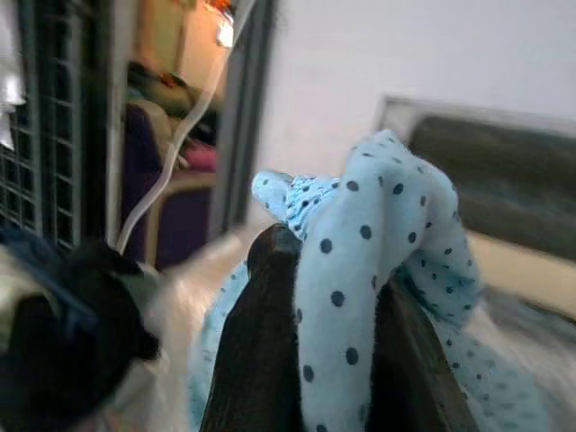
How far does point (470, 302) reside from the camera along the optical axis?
8.9cm

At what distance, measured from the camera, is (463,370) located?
9.7 centimetres

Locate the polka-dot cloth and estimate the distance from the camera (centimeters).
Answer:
[378, 234], 5.8 centimeters

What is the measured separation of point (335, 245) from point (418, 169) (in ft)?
0.070

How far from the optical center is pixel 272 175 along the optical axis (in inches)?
3.79

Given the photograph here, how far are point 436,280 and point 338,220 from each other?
40 mm

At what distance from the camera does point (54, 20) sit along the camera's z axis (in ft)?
2.772

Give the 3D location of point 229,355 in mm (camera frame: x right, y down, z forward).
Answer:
(-10, 24, 62)

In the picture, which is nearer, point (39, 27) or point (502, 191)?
point (502, 191)

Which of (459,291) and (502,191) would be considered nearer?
(459,291)

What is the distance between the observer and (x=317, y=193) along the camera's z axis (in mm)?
74

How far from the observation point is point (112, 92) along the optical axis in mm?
865

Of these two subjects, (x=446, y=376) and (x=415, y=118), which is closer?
(x=446, y=376)

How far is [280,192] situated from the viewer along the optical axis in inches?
3.45

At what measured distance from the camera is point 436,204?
0.067m

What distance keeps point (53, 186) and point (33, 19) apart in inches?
15.02

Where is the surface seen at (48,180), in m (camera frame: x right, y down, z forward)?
(-0.591, -0.073, 0.901)

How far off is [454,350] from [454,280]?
0.080 feet
